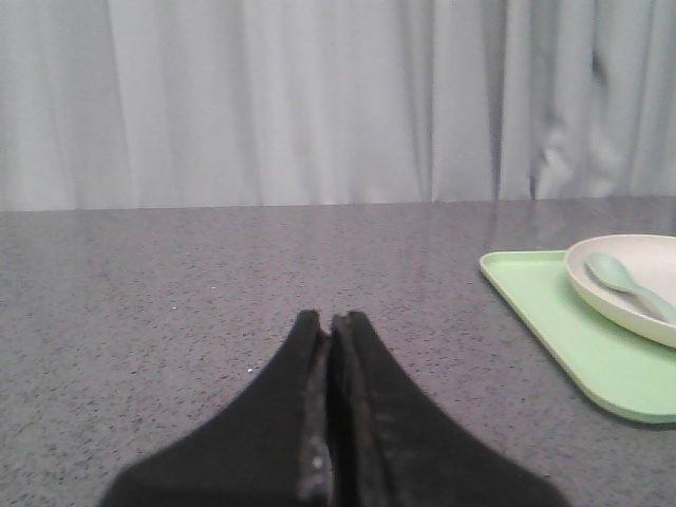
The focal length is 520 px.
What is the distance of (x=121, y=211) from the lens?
761 mm

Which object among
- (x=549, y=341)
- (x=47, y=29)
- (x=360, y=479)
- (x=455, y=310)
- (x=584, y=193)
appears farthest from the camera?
(x=584, y=193)

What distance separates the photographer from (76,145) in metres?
0.734

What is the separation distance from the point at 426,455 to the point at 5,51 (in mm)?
810

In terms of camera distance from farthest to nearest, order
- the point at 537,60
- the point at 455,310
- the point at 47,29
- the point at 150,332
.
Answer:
1. the point at 537,60
2. the point at 47,29
3. the point at 455,310
4. the point at 150,332

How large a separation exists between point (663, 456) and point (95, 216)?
2.318 ft

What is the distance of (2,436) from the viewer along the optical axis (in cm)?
32.3

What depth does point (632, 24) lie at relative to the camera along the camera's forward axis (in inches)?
29.21

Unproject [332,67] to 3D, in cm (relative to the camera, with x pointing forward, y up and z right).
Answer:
(72.6, 22.8, -0.9)

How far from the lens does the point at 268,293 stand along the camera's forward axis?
1.666ft

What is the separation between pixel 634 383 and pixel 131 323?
0.399 m

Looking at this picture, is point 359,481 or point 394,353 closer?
point 359,481

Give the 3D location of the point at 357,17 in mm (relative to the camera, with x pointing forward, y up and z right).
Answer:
(708, 289, 25)

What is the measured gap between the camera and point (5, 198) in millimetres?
753

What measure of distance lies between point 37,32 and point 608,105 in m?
0.807

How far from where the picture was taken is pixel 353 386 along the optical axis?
3.50 inches

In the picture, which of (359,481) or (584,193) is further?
(584,193)

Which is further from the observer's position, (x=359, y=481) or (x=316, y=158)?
(x=316, y=158)

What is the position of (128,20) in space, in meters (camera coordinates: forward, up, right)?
(0.686, 0.275, -0.276)

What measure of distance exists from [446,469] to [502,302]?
0.451 m

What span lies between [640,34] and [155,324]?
0.748 meters

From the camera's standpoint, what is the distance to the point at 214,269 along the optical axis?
1.841ft

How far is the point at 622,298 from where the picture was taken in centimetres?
48.9
